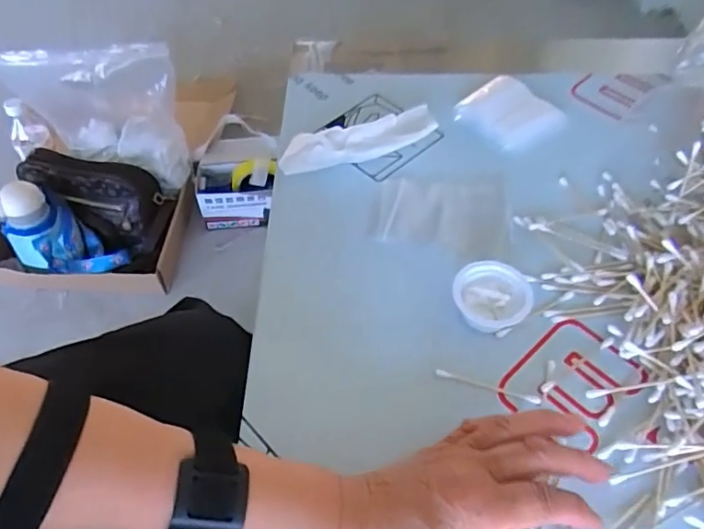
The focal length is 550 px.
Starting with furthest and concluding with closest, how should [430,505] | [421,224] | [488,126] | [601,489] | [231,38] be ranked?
[231,38], [488,126], [421,224], [601,489], [430,505]

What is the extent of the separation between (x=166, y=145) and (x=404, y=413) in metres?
0.743

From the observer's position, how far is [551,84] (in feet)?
1.898

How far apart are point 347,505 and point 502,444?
93 millimetres

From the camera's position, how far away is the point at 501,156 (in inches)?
20.16

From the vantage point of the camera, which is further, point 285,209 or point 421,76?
point 421,76

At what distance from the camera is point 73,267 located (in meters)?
0.904

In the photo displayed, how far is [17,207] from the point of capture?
33.04 inches

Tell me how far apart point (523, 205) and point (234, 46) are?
1266mm

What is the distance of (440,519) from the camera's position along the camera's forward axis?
11.02 inches

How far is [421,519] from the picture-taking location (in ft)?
0.926

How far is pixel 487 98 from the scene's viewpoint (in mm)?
548

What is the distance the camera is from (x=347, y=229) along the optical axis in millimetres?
465

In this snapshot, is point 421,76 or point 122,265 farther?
point 122,265

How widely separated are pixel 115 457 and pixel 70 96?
805 millimetres

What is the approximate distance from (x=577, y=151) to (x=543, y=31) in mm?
1280

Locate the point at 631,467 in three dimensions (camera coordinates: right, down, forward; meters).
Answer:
(0.173, 0.126, 0.357)

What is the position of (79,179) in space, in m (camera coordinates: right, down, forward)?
(-0.461, -0.144, 0.904)

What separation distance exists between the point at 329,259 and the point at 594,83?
34.2cm

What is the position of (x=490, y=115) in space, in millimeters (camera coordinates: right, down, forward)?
(130, -141, 535)

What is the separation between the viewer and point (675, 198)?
0.471 m

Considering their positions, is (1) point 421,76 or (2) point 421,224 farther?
(1) point 421,76

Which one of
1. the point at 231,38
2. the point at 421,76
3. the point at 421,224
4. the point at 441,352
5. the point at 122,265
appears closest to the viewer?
the point at 441,352
